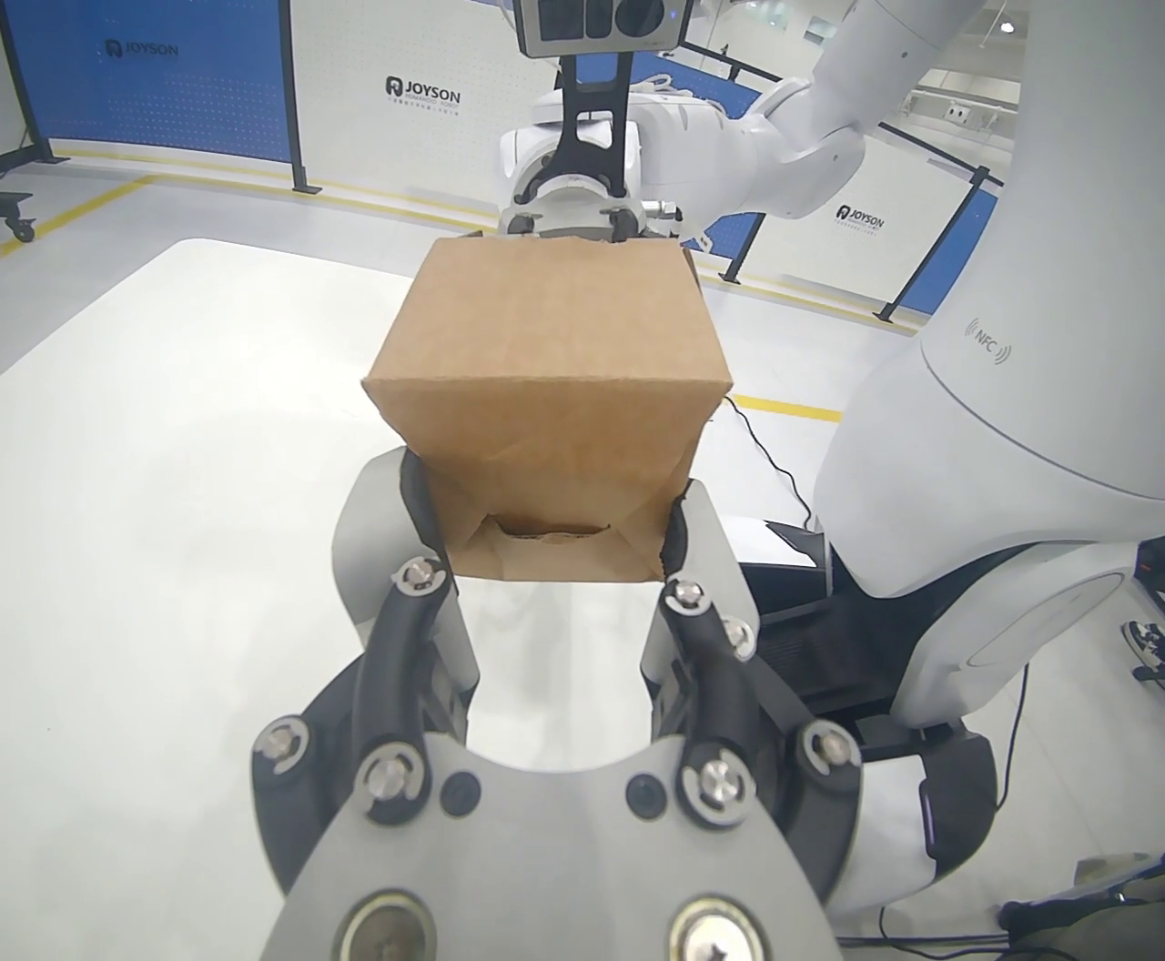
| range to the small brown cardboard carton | 8.6 cm |
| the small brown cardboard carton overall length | 10.6 cm |
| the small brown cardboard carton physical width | 7.1 cm |
